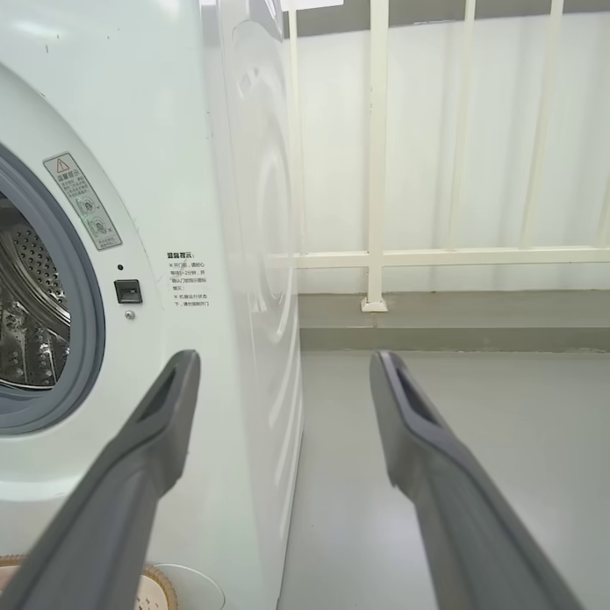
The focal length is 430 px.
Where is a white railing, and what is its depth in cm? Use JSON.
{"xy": [374, 260], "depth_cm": 113.9}
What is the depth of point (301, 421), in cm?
83.5
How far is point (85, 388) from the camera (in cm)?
42.3
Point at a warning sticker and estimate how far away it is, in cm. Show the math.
Location: (70, 178)
Opposite edges: (55, 156), (113, 246)
Apparent size = sqrt((113 - 55)^2 + (246 - 156)^2) = 107 px
Physical size ≈ 8.2 cm
Depth = focal length * physical size / apparent size = 430 * 8.2 / 107 = 33.0 cm
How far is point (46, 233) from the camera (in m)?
0.358
